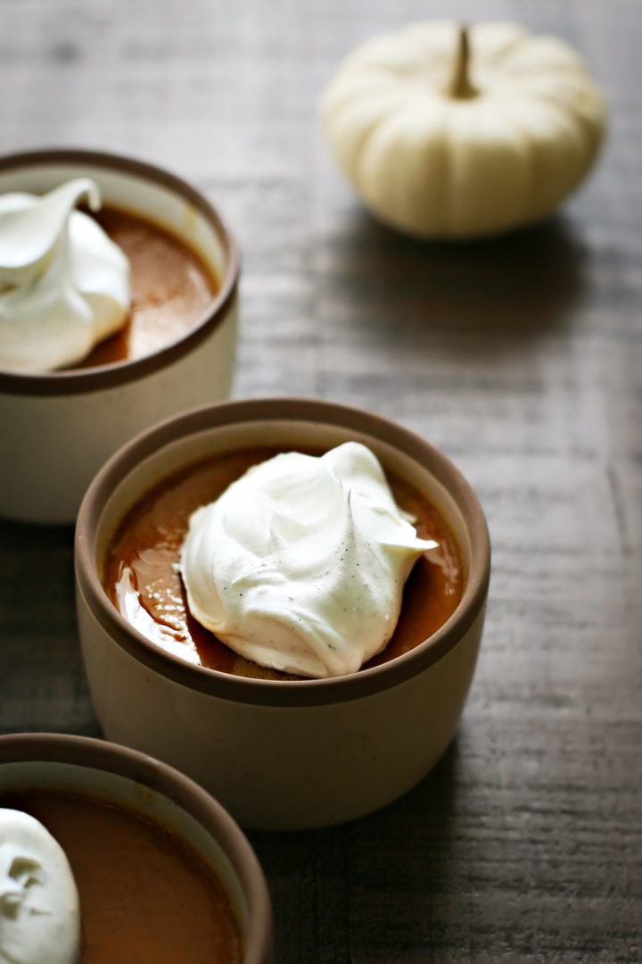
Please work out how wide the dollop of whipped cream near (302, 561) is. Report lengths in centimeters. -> about 5.0 centimeters
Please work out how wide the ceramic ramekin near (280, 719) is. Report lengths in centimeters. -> about 9.4 centimeters
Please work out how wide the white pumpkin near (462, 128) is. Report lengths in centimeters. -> about 9.0 centimeters
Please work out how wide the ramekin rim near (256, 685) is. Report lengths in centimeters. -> about 8.9 centimeters
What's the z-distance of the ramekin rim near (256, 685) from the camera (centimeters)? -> about 36.6 centimeters
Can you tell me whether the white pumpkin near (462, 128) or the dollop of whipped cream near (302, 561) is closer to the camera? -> the dollop of whipped cream
